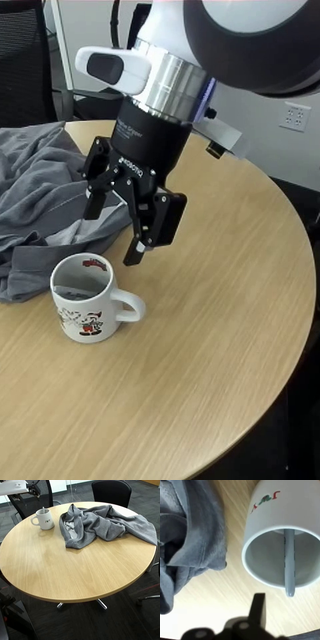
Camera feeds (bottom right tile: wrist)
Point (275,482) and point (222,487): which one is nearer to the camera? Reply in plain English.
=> Point (275,482) is closer to the camera.
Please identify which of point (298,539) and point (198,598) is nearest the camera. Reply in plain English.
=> Point (298,539) is nearer the lens.
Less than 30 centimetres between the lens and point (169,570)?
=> Nope
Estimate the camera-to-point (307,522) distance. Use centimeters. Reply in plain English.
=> I'd estimate 21.2 centimetres.
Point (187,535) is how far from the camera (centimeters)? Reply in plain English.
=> The depth is 27.5 centimetres.
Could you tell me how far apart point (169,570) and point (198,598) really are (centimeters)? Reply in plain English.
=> They're about 12.5 centimetres apart.
